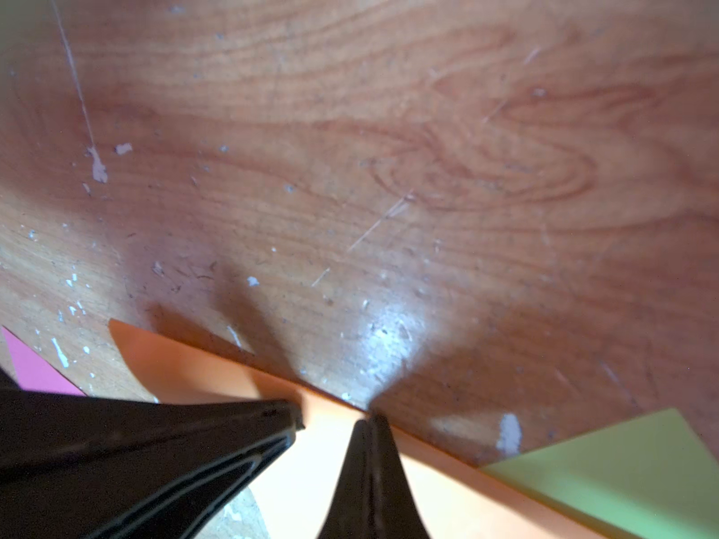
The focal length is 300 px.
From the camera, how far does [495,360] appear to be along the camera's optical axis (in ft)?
0.247

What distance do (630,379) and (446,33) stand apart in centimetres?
7.9

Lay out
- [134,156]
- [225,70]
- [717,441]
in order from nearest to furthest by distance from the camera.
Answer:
[717,441]
[225,70]
[134,156]

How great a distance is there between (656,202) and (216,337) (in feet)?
0.452

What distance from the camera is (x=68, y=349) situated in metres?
0.196

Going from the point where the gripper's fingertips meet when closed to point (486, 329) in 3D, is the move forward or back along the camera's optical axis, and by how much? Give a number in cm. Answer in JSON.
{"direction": "back", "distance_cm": 2.2}

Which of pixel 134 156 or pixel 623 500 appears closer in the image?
pixel 623 500

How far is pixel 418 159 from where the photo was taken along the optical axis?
0.230 feet

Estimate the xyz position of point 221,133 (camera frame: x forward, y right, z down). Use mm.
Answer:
(94, -42, -39)

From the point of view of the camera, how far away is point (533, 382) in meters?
0.072

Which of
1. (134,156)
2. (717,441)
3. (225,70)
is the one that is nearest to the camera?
(717,441)

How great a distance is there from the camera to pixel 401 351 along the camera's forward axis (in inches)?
3.42

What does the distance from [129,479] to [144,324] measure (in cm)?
8.8

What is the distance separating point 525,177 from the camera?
0.062 metres

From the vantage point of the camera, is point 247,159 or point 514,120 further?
point 247,159

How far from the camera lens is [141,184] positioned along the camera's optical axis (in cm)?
11.8

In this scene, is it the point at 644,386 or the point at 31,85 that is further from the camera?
the point at 31,85

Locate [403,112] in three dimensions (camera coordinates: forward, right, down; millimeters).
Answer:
(69, 10, -34)

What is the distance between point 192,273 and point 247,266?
0.030 m

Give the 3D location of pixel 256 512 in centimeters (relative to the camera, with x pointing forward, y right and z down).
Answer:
(14.8, -4.8, 10.8)

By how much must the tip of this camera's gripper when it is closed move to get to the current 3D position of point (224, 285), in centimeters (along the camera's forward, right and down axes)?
(1.7, -5.4, -4.4)

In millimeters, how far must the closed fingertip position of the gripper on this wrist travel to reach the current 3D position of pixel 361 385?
15

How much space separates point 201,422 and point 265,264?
47mm

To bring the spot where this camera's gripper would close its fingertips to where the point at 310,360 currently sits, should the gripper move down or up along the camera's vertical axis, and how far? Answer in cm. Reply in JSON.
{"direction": "up", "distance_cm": 2.0}

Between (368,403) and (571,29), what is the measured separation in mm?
99

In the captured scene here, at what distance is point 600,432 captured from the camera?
2.71 inches

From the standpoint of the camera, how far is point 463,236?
0.231ft
